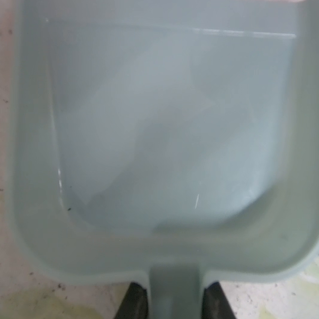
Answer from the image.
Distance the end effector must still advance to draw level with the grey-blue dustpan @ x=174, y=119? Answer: 1.3 in
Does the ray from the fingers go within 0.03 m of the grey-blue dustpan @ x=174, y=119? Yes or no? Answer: no
